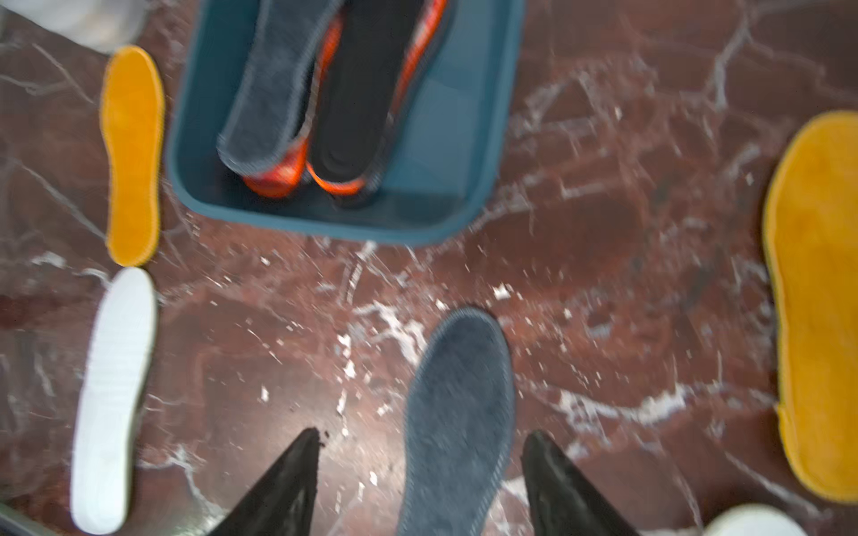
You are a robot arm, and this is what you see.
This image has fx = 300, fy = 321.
Which direction, left or right, should a viewer glance to move from the marble @ <609, 253> over to the white insole @ <123, 330> in this picture? left
Sorting the white insole @ <123, 330> and the marble @ <609, 253> by pixel x in descending order, which comes first, the marble @ <609, 253> or the white insole @ <123, 330>? the marble
